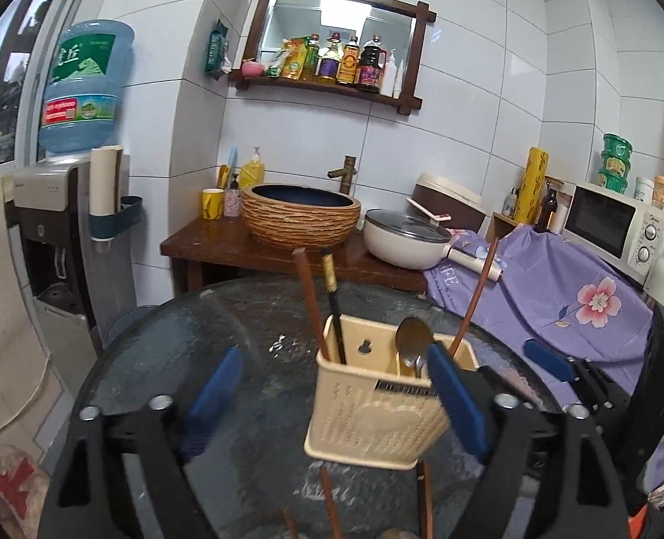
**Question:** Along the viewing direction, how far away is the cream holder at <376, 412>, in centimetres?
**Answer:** 22 centimetres

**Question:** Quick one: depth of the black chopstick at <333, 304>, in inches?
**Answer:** 10 inches

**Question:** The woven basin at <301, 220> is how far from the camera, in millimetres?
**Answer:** 742 millimetres

